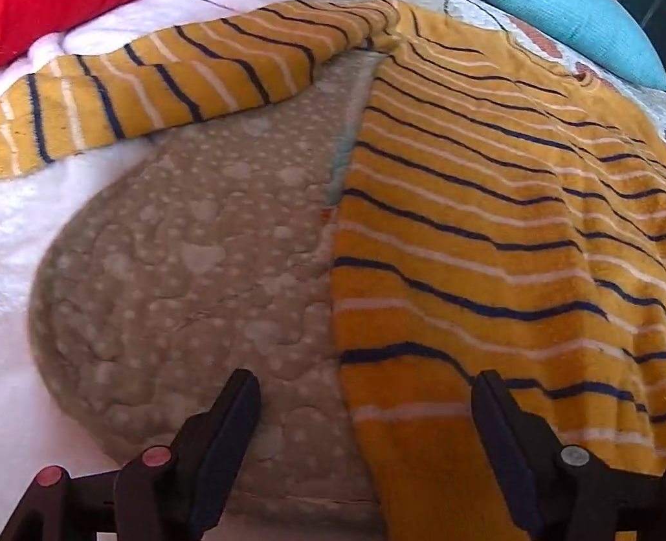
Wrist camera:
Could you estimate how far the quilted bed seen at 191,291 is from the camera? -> 14.3 cm.
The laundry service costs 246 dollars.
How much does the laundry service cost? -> The laundry service costs 246 dollars.
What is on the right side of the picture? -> It is a mustard-yellow long-sleeved top with dark and pale stripes.
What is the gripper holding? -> The gripper isn't holding anything; its jaws are open.
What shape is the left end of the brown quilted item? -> Rounded
